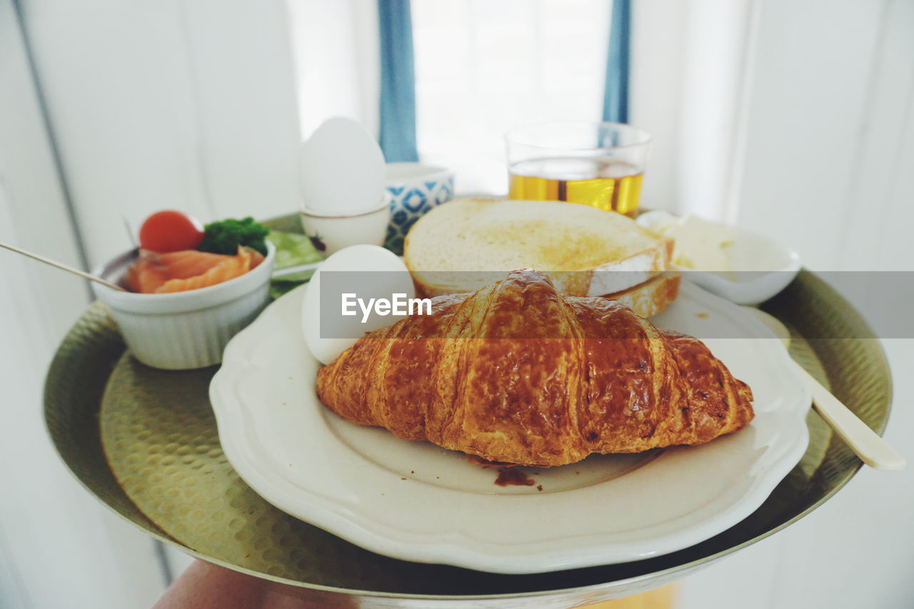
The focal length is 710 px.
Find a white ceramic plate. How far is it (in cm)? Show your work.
Position in the image: (466, 495)
Edge pixels: (224, 449), (790, 467)
Apparent span = √((790 - 224)² + (467 - 449)²) = 566 px
Real span ≈ 19.5 cm
Distance from the camera = focal length · real span / apparent span = 710 · 19.5 / 566 = 24.5 cm
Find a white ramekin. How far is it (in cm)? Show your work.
Position in the image: (183, 315)
Edge pixels: (116, 322), (266, 303)
Apparent span = √((266 - 116)² + (322 - 303)²) = 151 px
Real span ≈ 7.3 cm
Distance from the camera = focal length · real span / apparent span = 710 · 7.3 / 151 = 34.3 cm
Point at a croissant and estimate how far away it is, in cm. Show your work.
Position in the image: (537, 380)
Edge pixels: (320, 368), (748, 390)
Apparent span = √((748 - 320)² + (390 - 368)²) = 429 px
Real span ≈ 15.3 cm
Distance from the camera = focal length · real span / apparent span = 710 · 15.3 / 429 = 25.3 cm
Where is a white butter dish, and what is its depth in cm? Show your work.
Position in the image: (745, 264)
Edge pixels: (637, 220), (790, 280)
Apparent span = √((790 - 637)² + (280 - 220)²) = 164 px
Real span ≈ 9.1 cm
Distance from the camera = focal length · real span / apparent span = 710 · 9.1 / 164 = 39.4 cm
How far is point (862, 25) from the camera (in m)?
0.538
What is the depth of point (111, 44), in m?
0.539
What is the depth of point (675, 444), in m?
0.260
